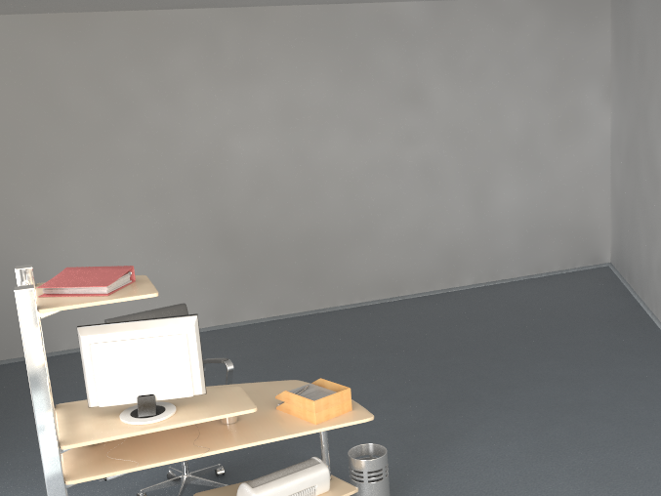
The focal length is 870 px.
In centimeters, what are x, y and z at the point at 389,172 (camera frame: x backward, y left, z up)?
(-882, -60, 77)

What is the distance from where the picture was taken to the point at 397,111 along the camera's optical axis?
8751 millimetres

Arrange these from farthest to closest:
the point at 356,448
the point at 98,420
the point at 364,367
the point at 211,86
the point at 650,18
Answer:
the point at 211,86 → the point at 650,18 → the point at 364,367 → the point at 356,448 → the point at 98,420

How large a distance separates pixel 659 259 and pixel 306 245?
3344 mm

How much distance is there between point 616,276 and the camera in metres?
9.33

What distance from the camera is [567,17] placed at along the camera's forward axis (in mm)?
9216

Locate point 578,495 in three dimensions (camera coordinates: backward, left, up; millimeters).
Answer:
(-4613, -1350, -1348)

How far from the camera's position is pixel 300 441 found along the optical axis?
563 centimetres

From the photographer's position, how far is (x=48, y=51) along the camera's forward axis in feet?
25.0

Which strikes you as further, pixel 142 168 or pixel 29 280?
pixel 142 168

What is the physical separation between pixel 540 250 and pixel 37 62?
215 inches

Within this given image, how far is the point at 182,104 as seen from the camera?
806 centimetres

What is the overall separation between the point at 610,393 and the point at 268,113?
13.6 ft

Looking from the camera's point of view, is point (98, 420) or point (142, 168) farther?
point (142, 168)

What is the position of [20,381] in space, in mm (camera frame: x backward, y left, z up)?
(-7345, 2598, -1119)

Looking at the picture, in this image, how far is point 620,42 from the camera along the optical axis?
29.2 ft

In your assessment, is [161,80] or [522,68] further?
[522,68]

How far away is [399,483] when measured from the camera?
4.93 metres

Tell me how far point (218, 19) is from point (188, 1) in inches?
30.1

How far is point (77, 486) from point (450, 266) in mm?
5026

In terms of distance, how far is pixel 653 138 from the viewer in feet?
24.7

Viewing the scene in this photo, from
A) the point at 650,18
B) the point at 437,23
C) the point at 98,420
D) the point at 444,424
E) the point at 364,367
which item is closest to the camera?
the point at 98,420

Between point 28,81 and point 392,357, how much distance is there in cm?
391
